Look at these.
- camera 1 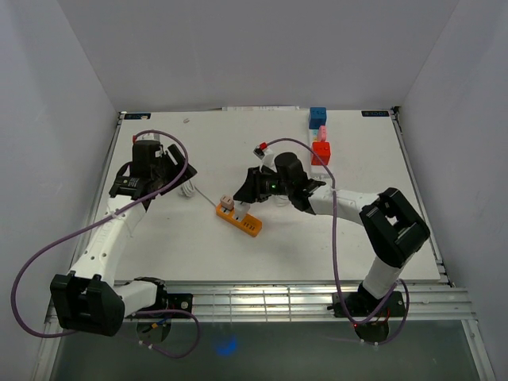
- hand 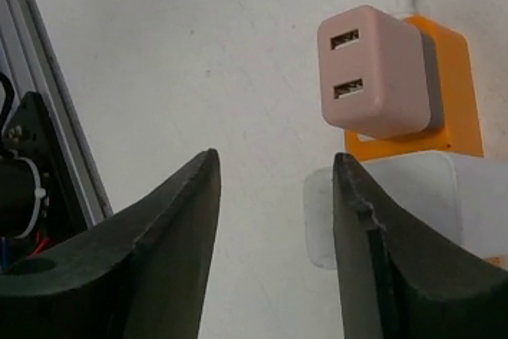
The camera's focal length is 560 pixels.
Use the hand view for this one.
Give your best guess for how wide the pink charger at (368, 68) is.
Around 4.1cm.

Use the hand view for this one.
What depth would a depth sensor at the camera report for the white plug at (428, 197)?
Around 15.6cm.

